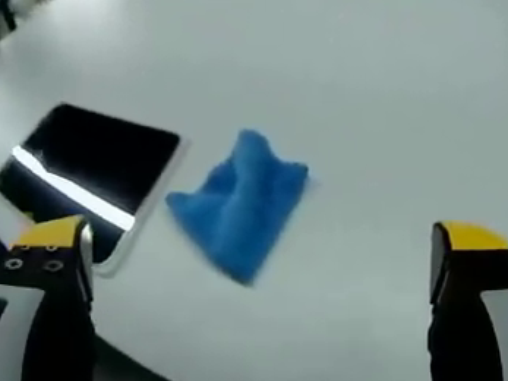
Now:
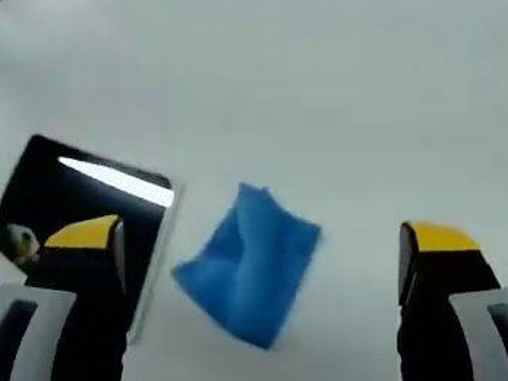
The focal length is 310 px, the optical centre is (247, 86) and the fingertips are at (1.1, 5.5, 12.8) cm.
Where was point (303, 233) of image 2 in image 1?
[290, 174]
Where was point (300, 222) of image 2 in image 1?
[289, 165]
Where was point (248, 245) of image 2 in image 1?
[239, 182]
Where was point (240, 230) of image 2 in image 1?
[235, 166]
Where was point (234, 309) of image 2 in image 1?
[219, 239]
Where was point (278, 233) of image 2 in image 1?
[266, 176]
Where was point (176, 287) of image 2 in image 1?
[168, 213]
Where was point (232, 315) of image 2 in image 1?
[215, 244]
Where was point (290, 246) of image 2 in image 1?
[277, 187]
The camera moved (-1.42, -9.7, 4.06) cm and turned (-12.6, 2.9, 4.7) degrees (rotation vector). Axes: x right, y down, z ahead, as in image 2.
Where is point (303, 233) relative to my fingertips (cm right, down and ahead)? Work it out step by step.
Match in image 1: (290, 174)
Lens distortion: too large to triangulate
Estimated depth ≈ 21.0 cm
Right of the camera ≈ 4.2 cm
Down from the camera ≈ 11.0 cm
Offset = (right, down, depth) − fingertips = (4.2, 11.0, 21.0) − (1.1, 5.5, 12.8) = (3.1, 5.5, 8.2) cm
If I closed now, would that point be between the fingertips? no
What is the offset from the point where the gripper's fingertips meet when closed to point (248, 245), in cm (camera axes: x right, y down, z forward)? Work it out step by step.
Match in image 1: (239, 182)
Lens distortion: too large to triangulate
Estimated depth ≈ 20.4 cm
Right of the camera ≈ 0.1 cm
Down from the camera ≈ 11.6 cm
Offset = (right, down, depth) − fingertips = (0.1, 11.6, 20.4) − (1.1, 5.5, 12.8) = (-1.0, 6.1, 7.6) cm
If I closed now, would that point be between the fingertips? no
